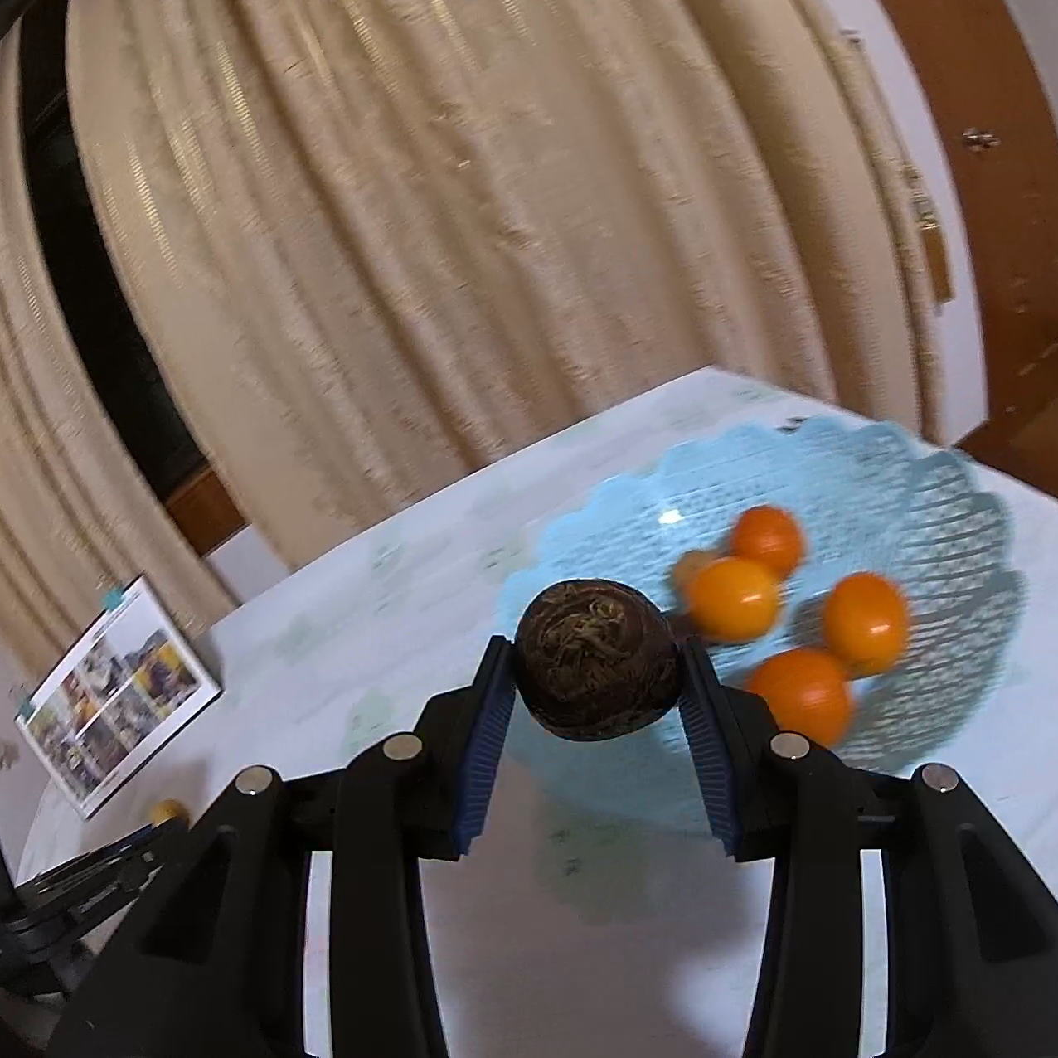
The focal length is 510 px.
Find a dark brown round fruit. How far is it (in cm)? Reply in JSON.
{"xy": [594, 647], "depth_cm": 10.7}
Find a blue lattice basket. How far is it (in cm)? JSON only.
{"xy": [876, 502], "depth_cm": 22.1}
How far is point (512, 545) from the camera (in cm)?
38.7
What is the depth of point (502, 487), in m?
0.476
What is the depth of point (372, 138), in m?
0.518
